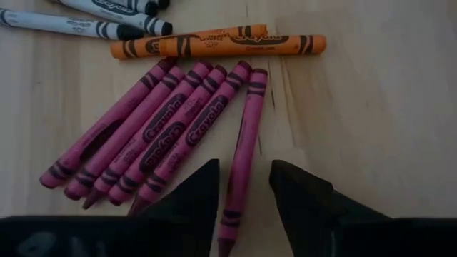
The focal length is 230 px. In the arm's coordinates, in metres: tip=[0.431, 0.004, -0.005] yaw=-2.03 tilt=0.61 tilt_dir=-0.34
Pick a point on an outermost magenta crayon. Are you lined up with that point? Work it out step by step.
Outermost magenta crayon: pixel (241, 154)
Where the gripper would land if lowered straight down: (251, 170)
Error right in the picture ~ -0.004 m
Error up in the picture ~ 0.008 m
Picture right, in the arm's axes = (cos(yaw), sin(yaw)) = (cos(-2.03), sin(-2.03)) = (-0.443, -0.896)
Picture up, in the arm's axes = (-sin(yaw), cos(yaw)) = (0.896, -0.443)
Move = error right * picture right + error up * picture up = -0.004 * (-0.443, -0.896) + 0.008 * (0.896, -0.443) = (0.009, 0.000) m
Goal = tip + move = (0.431, 0.004) + (0.009, 0.000) = (0.440, 0.004) m
Distance to move = sqrt(0.009**2 + 0.000**2) = 0.009 m
Lined up (within 0.02 m)? 0.009 < 0.02, so yes
